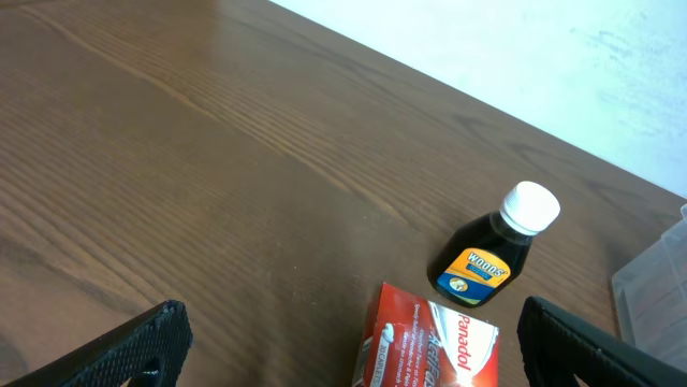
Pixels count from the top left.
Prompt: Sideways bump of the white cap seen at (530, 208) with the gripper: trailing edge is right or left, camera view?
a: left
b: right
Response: a

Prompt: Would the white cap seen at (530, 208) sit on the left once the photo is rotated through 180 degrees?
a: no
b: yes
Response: b

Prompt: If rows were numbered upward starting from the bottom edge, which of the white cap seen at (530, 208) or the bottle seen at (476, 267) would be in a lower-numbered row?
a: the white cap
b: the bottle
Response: b

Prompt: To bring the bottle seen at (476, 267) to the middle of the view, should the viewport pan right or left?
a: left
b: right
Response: b

